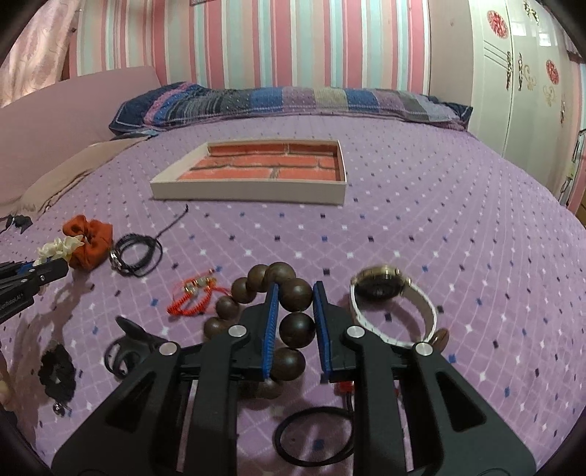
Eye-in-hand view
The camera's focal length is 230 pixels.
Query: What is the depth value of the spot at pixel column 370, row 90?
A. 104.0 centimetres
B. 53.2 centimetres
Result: A
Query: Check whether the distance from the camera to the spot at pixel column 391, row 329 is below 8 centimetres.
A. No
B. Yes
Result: A
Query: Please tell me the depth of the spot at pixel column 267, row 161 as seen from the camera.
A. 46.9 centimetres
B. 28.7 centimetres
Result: A
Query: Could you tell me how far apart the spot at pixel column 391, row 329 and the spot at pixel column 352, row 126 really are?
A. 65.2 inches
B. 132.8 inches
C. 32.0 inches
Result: C
